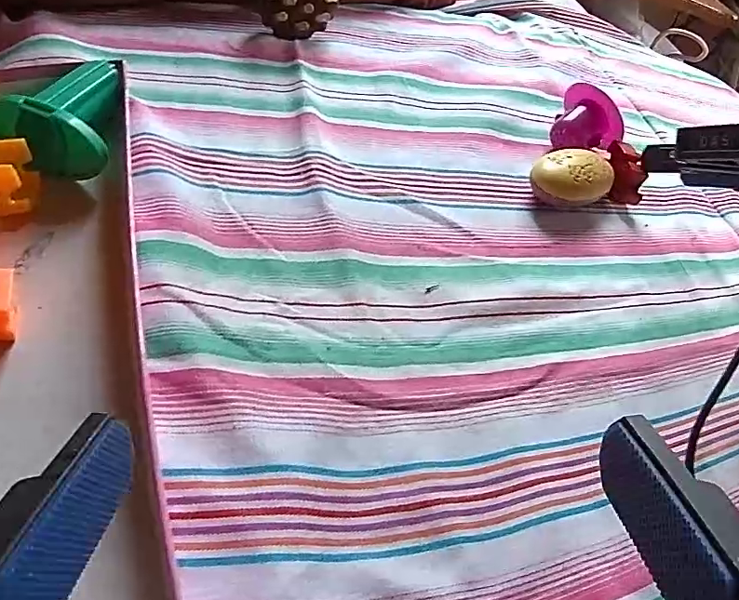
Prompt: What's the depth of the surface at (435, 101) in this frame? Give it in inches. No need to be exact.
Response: 15

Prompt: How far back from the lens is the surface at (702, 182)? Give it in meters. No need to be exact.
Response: 0.33

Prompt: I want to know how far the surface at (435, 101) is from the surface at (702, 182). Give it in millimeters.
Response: 197

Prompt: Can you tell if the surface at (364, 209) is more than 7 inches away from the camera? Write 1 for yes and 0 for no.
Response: 1

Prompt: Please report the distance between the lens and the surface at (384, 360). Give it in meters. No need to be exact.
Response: 0.23

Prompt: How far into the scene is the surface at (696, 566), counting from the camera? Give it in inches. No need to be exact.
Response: 3

